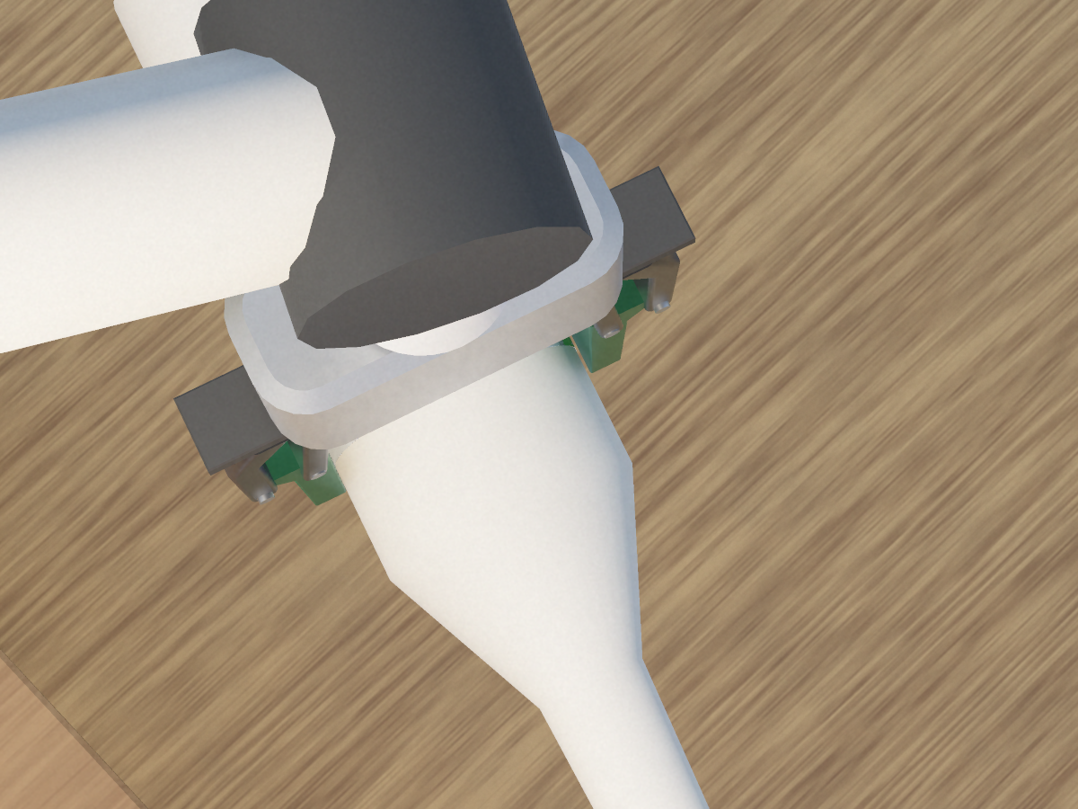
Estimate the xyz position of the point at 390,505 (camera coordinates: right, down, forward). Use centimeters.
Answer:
(-4.1, 2.8, 95.8)

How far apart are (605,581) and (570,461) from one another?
3.5 cm

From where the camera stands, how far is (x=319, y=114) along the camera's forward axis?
2.170 feet

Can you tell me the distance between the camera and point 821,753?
2.007 meters

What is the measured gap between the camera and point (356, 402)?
81.0cm

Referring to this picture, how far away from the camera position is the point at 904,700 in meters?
2.014

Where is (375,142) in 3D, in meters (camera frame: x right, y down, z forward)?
(-0.031, -0.050, 0.658)

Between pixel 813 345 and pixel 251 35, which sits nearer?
pixel 251 35

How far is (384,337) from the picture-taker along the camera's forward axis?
2.312 ft

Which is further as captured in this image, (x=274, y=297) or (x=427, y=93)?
(x=274, y=297)

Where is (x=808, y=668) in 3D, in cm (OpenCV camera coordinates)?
(15.7, 15.3, 201.7)

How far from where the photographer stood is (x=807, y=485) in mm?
2040

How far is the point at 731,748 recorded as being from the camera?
2007 millimetres

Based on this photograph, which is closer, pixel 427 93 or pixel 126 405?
pixel 427 93

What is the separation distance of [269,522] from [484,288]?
1350 millimetres

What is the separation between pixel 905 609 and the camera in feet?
6.643

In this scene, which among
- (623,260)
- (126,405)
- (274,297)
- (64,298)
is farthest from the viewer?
(126,405)

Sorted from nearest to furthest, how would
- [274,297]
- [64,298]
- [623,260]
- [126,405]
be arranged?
[64,298] → [274,297] → [623,260] → [126,405]

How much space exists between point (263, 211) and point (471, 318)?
12.5 cm

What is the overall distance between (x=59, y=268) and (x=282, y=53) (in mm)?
62

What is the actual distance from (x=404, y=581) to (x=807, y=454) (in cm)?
109.4

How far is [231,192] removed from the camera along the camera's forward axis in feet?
2.147
